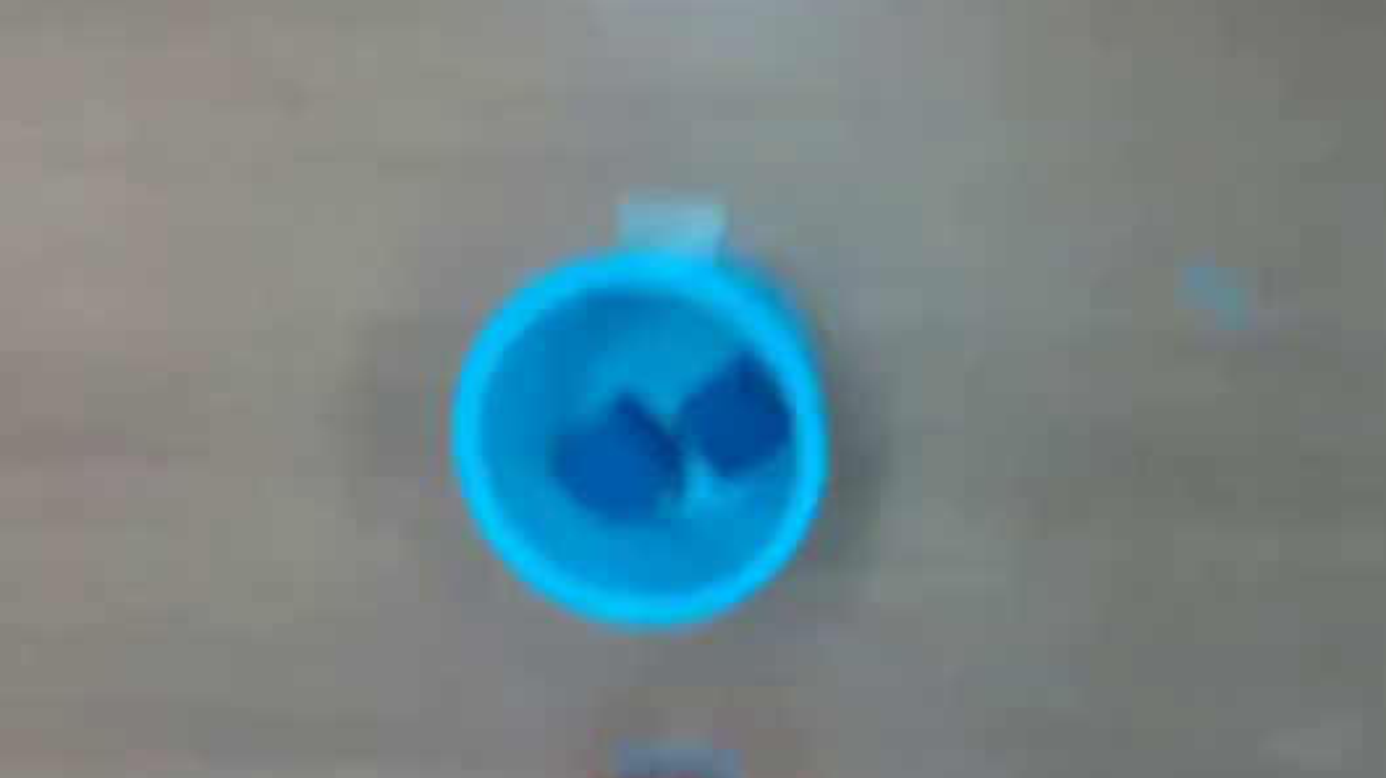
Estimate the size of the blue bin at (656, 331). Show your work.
Actual size ≈ 10.4 cm
Edges: (640, 250), (640, 624)
Apparent size = 624 - 250 = 374 px
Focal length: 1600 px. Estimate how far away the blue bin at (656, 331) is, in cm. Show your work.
Depth = focal length * actual size / apparent size = 1600 * 10.4 / 374 = 44.5 cm
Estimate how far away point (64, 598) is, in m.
0.534
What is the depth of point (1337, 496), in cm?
48.7
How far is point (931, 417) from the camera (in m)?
0.489
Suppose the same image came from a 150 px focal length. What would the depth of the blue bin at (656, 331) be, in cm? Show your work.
Depth = focal length * actual size / apparent size = 150 * 10.4 / 374 = 4.2 cm
